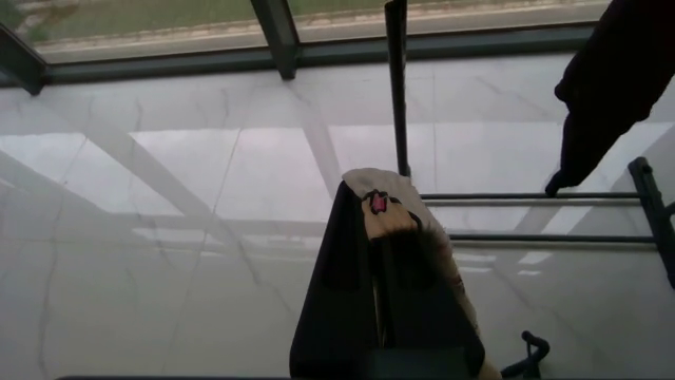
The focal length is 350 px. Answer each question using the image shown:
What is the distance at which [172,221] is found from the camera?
4.082ft

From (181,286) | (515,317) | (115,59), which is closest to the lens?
(515,317)

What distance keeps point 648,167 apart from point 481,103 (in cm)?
53.4

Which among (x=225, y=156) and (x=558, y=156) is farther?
(x=225, y=156)

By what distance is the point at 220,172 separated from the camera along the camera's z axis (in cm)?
131.2

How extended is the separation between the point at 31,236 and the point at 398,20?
1.562 m

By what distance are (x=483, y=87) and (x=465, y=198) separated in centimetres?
50.0

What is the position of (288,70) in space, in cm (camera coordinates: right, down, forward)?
(-19.5, -51.1, 145.1)

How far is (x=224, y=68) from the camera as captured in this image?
5.131 ft

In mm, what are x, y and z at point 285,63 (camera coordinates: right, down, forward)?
(-205, -529, 1425)

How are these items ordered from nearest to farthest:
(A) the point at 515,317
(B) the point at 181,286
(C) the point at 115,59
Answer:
(A) the point at 515,317 < (B) the point at 181,286 < (C) the point at 115,59

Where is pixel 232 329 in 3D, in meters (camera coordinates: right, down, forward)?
(-0.304, 0.410, 1.023)

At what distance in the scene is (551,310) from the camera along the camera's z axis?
0.925m

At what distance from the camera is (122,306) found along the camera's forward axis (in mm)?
1115

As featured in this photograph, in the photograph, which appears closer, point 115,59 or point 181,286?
point 181,286

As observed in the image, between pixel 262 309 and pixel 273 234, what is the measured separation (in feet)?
0.796

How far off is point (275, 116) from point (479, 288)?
97.3 centimetres

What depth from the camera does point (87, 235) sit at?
1271 mm

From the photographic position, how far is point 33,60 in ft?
5.649

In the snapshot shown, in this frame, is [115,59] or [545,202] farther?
[115,59]

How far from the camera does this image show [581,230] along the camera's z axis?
3.317 ft

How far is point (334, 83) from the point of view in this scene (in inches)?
56.81

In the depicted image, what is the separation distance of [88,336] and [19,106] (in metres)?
1.360
